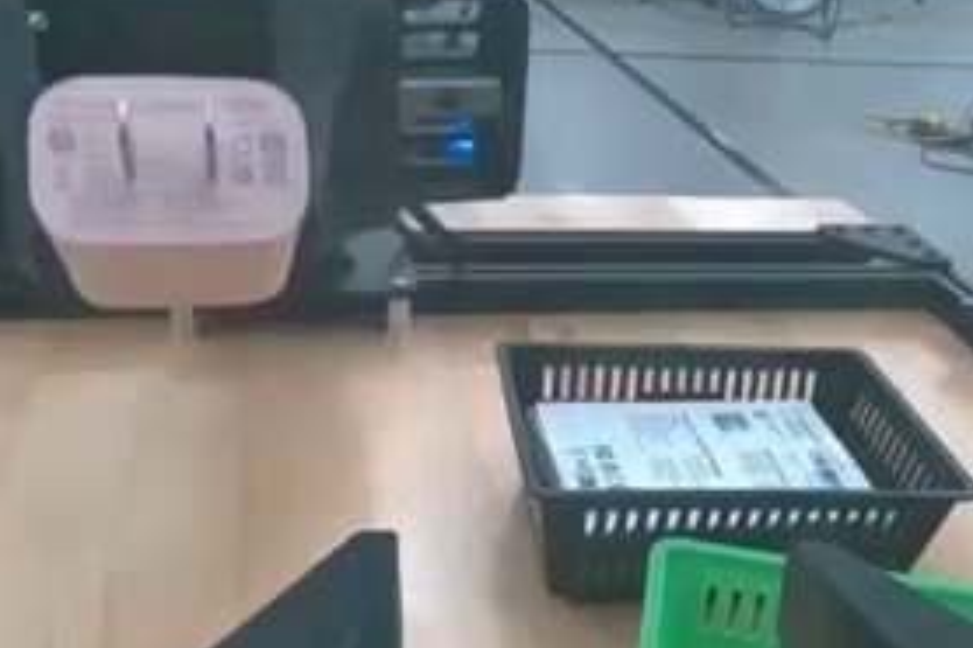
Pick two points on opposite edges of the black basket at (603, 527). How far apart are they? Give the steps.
Actual size ≈ 15.5 cm
Edges: (523, 472), (967, 472)
Size in pixels = 967 - 523 = 444 px
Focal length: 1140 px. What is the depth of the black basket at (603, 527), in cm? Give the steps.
Distance = focal length × actual size / size in pixels = 1140 × 15.5 / 444 = 39.8 cm
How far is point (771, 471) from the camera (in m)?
0.42
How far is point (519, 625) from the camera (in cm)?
38.7
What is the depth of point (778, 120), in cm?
417.0
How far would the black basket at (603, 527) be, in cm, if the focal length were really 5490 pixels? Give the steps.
Distance = focal length × actual size / size in pixels = 5490 × 15.5 / 444 = 191.7 cm
